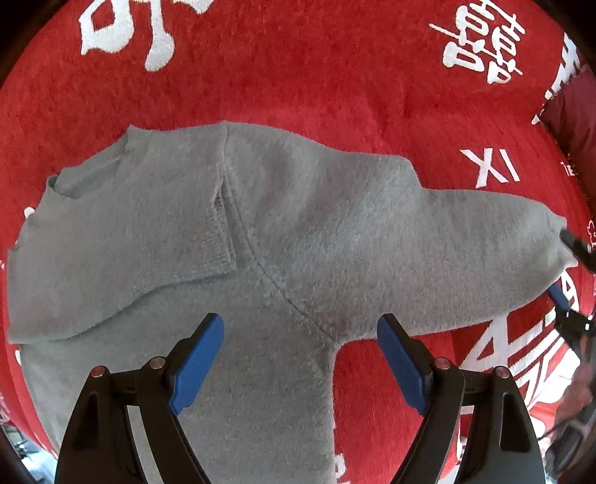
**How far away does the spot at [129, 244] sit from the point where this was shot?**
15.2cm

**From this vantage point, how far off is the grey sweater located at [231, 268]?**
15.1cm

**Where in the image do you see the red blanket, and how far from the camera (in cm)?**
[298, 75], 16.7cm

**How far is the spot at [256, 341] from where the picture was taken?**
14.0cm

